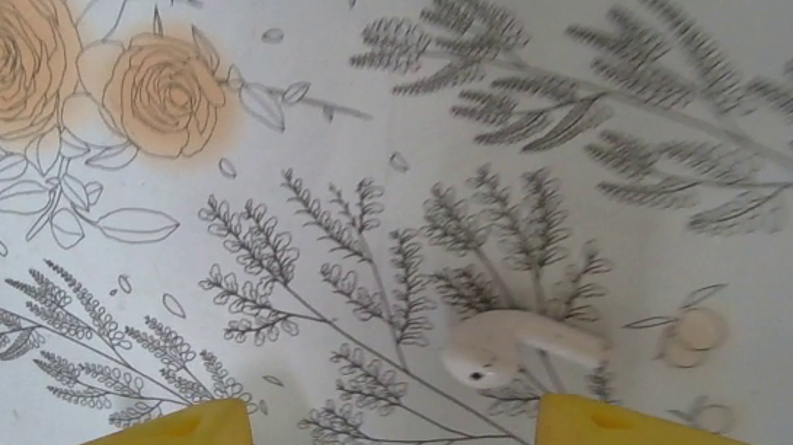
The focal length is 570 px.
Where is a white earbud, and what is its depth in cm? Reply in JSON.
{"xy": [498, 345], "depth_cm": 11.7}
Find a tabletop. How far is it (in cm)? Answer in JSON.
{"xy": [574, 3], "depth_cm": 10.4}
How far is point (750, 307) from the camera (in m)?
0.110
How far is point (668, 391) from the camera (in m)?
0.117
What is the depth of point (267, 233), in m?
0.125
